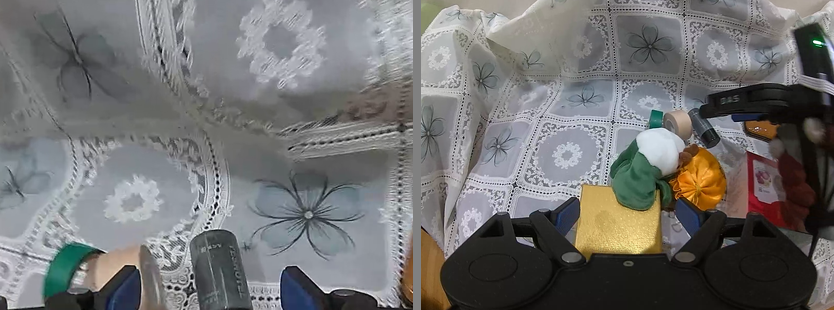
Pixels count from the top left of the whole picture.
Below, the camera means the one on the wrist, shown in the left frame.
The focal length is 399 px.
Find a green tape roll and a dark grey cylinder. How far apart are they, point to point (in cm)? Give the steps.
Green tape roll: pixel (62, 271), depth ≈ 20.5 cm
Dark grey cylinder: pixel (225, 295), depth ≈ 19.9 cm
Offset across the image ≈ 9.0 cm
Depth offset = 20.5 - 19.9 = 0.6 cm
Total distance = √(offset across the image² + depth offset²) = √(9.0² + 0.6²) = 9.0 cm
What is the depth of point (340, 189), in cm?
25.4
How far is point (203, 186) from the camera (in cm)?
28.5
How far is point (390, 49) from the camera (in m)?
0.18
